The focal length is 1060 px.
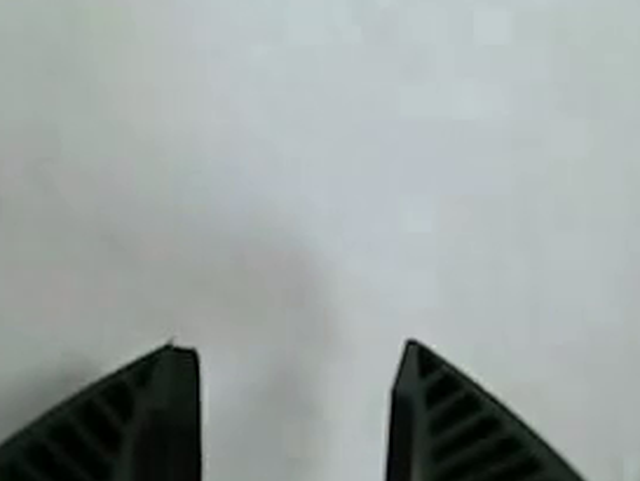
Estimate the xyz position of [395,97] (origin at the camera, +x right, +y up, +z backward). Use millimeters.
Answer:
(10, 19, -142)

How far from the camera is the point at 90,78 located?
0.133 meters

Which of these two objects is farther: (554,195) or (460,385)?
(554,195)

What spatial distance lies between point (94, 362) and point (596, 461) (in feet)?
0.231

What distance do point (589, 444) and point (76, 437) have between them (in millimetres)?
74

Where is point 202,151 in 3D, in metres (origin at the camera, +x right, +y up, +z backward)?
(-0.015, 0.012, -0.136)

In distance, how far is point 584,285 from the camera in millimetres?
149

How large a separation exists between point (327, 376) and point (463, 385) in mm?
26

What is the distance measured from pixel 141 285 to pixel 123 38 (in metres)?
0.032

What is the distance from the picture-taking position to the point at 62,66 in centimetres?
13.2

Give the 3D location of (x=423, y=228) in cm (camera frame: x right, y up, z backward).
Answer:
(1.4, 0.2, -14.3)

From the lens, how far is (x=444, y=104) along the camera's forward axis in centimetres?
14.4

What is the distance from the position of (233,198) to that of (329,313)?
2.0 cm

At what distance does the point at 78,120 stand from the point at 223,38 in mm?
22

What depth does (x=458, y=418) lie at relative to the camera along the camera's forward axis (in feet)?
0.382

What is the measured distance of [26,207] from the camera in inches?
5.16

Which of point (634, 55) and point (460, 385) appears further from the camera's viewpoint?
point (634, 55)

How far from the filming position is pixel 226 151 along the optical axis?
137 millimetres

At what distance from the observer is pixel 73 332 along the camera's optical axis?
13.3 centimetres

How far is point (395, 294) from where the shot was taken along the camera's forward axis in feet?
0.468
